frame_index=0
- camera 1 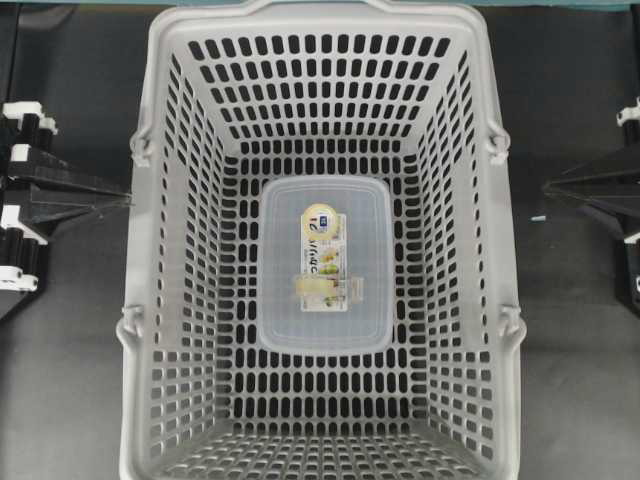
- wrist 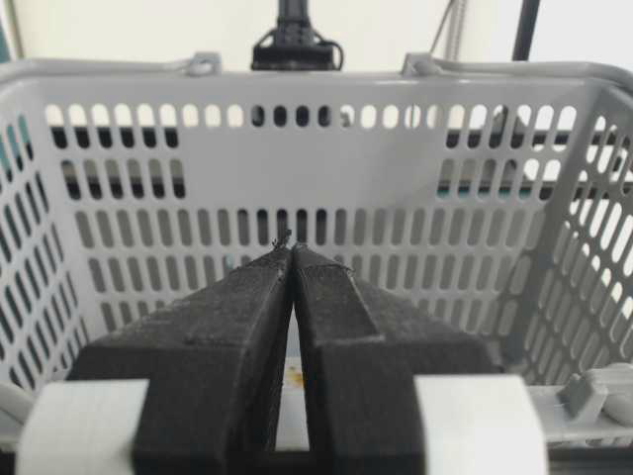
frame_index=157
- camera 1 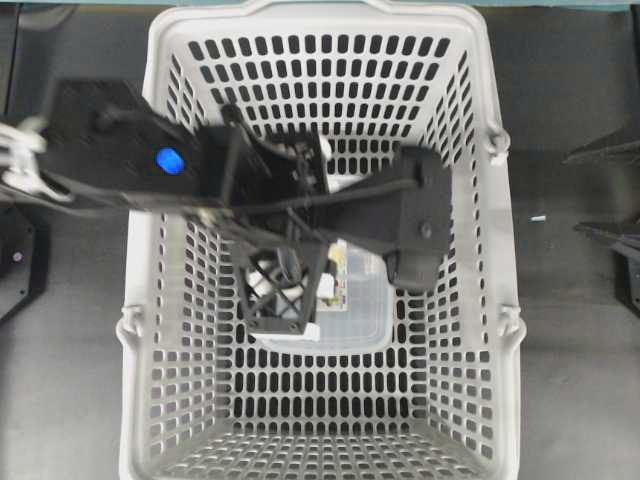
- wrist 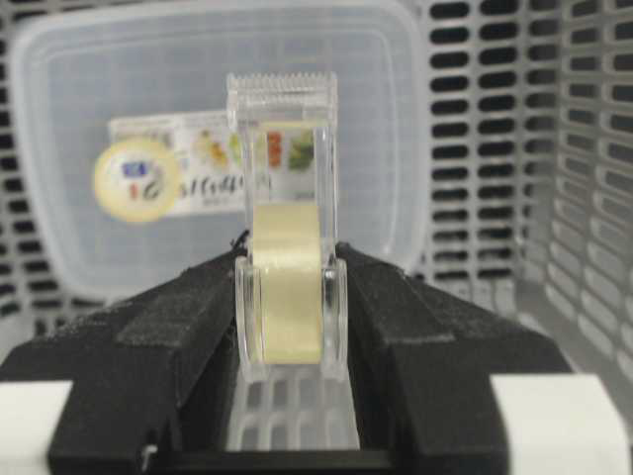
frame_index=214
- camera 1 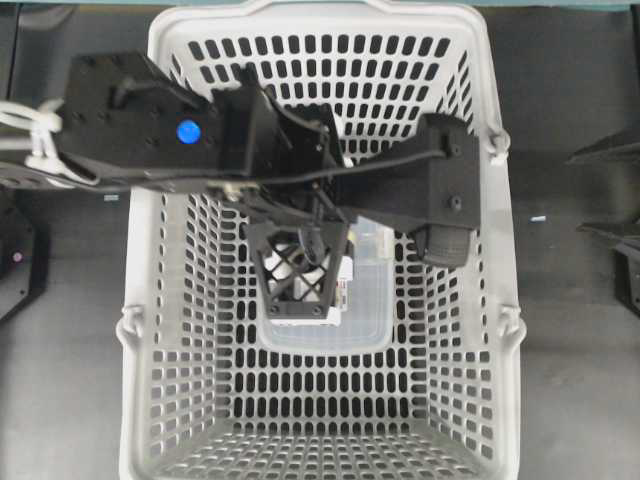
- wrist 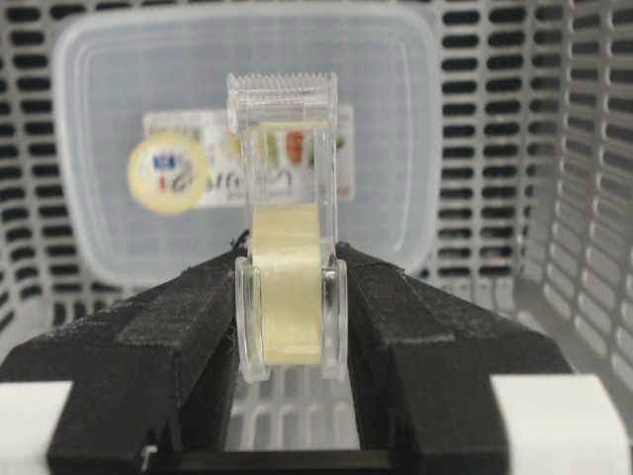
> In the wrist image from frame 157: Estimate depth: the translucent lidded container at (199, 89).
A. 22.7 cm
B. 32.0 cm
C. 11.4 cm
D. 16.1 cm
B. 32.0 cm
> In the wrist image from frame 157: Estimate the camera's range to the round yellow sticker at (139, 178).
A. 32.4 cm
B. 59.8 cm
A. 32.4 cm
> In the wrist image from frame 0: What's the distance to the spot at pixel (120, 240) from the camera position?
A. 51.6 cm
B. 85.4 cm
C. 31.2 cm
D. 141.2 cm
A. 51.6 cm
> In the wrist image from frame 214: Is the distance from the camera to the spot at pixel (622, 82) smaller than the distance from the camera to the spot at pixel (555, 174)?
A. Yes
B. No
A. Yes
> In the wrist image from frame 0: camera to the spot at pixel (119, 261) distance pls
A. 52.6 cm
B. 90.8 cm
A. 52.6 cm
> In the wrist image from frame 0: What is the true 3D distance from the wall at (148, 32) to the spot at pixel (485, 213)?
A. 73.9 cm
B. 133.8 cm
A. 73.9 cm
